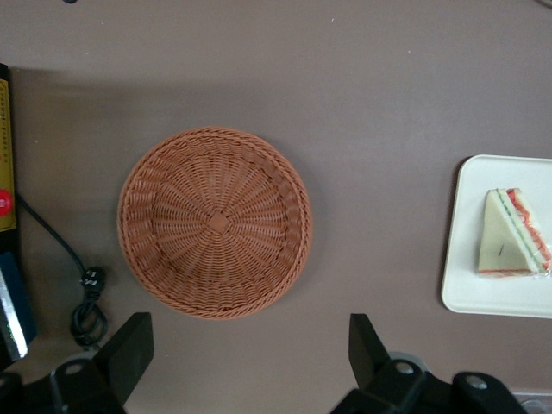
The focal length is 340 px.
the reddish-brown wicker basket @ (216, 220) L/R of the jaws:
left
